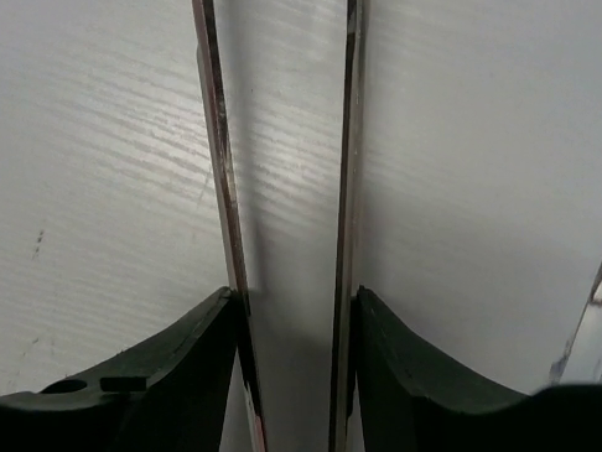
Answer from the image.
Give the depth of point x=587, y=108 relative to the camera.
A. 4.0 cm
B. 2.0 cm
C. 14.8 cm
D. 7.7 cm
C. 14.8 cm
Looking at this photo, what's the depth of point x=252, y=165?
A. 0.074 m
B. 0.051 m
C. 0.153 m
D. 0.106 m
C. 0.153 m
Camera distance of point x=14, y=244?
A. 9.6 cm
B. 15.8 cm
B. 15.8 cm
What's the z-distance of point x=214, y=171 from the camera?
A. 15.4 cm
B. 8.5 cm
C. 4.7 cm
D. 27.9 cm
A. 15.4 cm
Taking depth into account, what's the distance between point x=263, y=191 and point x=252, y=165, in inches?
0.3 in.
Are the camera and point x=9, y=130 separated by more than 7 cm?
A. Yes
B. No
A. Yes
